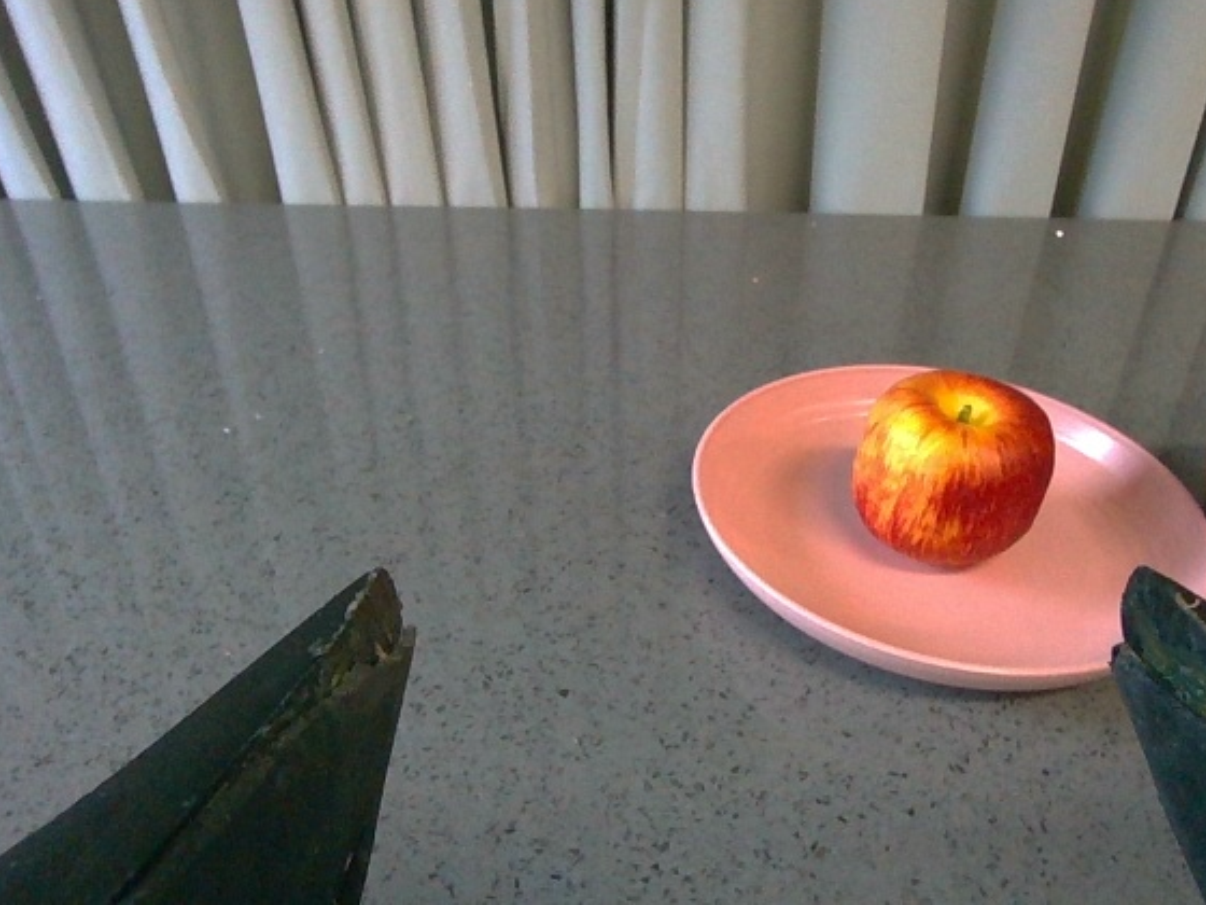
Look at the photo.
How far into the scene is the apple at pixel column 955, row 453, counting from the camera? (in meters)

The apple at pixel column 955, row 453 sits about 0.292 m away.

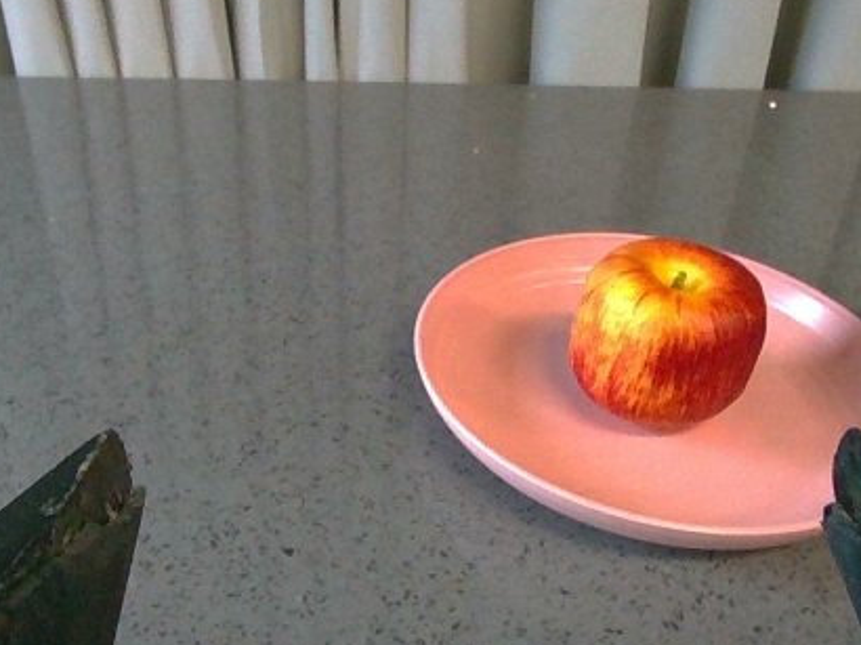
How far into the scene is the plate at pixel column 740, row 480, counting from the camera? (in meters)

The plate at pixel column 740, row 480 sits about 0.308 m away.

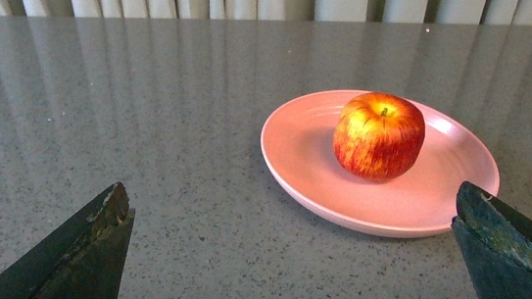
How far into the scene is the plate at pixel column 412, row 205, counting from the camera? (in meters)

The plate at pixel column 412, row 205 sits about 0.309 m away.

